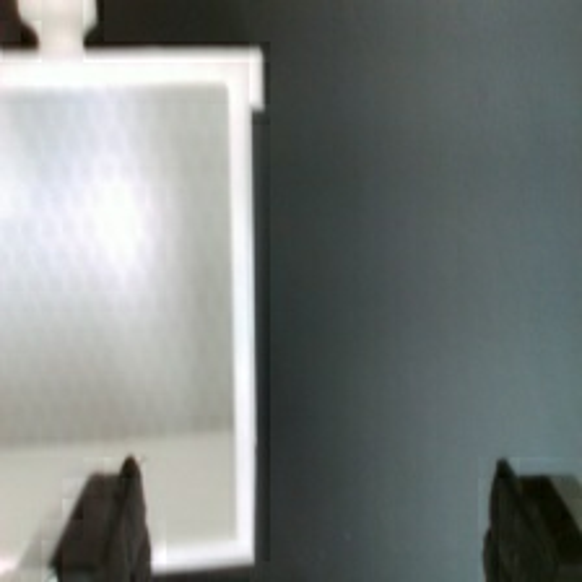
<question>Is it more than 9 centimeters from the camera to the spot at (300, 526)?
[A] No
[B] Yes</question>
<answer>B</answer>
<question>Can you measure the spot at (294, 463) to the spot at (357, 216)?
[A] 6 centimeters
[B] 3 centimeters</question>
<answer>A</answer>
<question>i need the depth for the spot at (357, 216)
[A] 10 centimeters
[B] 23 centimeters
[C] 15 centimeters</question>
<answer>C</answer>
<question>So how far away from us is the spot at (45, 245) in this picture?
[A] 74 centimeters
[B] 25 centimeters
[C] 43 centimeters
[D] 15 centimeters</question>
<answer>D</answer>
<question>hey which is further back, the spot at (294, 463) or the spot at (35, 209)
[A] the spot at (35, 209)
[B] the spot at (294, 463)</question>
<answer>B</answer>
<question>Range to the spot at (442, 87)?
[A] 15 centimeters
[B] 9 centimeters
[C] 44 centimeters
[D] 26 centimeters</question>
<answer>A</answer>
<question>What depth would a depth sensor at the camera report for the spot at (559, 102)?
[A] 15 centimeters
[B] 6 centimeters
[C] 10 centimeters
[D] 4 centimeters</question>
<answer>A</answer>
